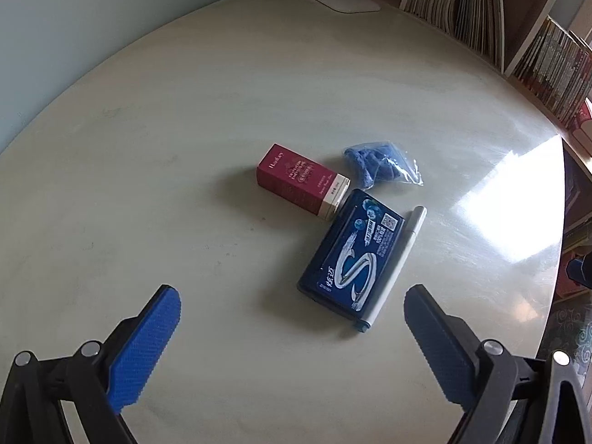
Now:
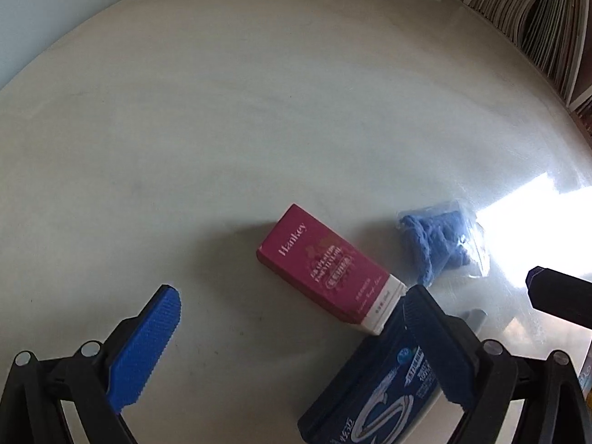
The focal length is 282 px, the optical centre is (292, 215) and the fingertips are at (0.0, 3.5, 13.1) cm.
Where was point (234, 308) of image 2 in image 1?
[245, 214]
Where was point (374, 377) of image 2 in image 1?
[340, 237]
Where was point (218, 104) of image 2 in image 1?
[219, 106]
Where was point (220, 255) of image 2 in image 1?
[233, 186]
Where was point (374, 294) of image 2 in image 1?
[329, 184]
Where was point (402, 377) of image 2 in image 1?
[362, 239]
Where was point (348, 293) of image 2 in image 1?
[312, 184]
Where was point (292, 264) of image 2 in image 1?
[277, 172]
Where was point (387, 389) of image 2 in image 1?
[353, 246]
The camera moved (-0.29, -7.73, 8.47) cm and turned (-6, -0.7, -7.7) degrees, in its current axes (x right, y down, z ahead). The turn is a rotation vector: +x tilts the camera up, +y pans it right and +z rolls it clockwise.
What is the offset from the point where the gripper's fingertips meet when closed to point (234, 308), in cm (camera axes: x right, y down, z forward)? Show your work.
Same point in image 1: (245, 214)
Lens distortion: small
Without the rotation = (245, 214) rotated by (6, 0.7, 7.7) degrees = (251, 178)
Shift in y = 178 - 308 = -130 px
Pixels from centre = 178 - 215 = -37 px
Depth = (focal length · move down - pixels from centre · move ahead) / shift = (282 · (-7.73) - (-37) · 8.47) / (-130) = (-2179.86 - (-313.39)) / (-130) = -1866.47 / (-130) = 14.4 cm
Right of the camera ≈ -3.1 cm
Down from the camera ≈ 5.0 cm
From the fingertips = (right, down, depth) - fingertips = (-3.1, 5.0, 14.4) - (0.0, 3.5, 13.1) = (-3.1, 1.5, 1.3) cm
Between the fingers? no
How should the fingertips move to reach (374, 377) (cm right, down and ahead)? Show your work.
Same point in image 1: (340, 237)
Lens distortion: too large to triangulate
Depth by eye ≈ 11.3 cm
Right of the camera ≈ 3.9 cm
Down from the camera ≈ 7.6 cm
From the fingertips = (right, down, depth) - fingertips = (3.9, 7.6, 11.3) - (0.0, 3.5, 13.1) = (3.9, 4.1, -1.8) cm
Between the fingers? no
